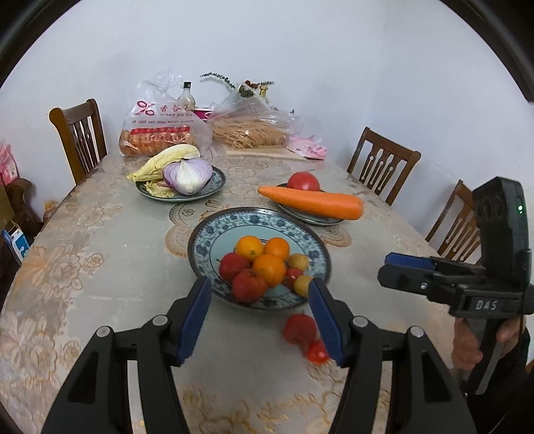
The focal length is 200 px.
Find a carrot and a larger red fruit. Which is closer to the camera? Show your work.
Carrot: at (336, 205), depth ≈ 31.8 cm
Larger red fruit: at (301, 180), depth ≈ 36.6 cm
Comparison: 31.8 < 36.6
Closer: carrot
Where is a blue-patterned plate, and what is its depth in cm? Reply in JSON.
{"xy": [216, 237], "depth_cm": 26.6}
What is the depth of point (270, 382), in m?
0.138
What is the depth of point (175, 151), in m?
0.346
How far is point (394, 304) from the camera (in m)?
0.224
